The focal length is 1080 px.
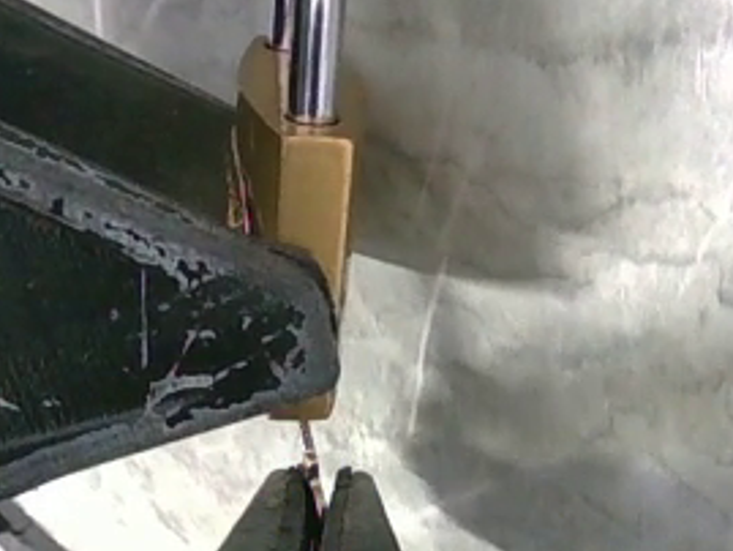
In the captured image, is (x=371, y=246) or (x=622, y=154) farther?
(x=371, y=246)

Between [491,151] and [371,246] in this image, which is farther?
[371,246]

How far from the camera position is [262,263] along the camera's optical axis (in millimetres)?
99

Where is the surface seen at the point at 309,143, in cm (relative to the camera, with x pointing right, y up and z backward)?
(-0.5, 1.2, -10.1)

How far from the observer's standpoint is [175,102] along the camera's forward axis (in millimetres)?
131

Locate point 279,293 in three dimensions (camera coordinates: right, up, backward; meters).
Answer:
(-0.008, -0.002, -0.099)

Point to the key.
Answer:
(312,456)

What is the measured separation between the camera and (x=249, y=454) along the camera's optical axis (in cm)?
19.2

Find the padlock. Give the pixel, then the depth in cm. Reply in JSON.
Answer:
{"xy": [301, 175], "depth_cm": 10.2}

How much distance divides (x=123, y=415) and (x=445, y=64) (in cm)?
5.0

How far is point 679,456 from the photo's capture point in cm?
11.3

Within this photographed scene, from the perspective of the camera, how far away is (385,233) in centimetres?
13.6

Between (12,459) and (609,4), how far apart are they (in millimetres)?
69

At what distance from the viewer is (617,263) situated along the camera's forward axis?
4.30 inches

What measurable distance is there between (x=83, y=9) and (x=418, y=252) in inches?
3.00

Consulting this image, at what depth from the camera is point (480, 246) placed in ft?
0.407

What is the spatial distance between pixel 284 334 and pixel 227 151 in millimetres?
40

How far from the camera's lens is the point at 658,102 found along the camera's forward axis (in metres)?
0.099

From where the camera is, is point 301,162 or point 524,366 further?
point 524,366
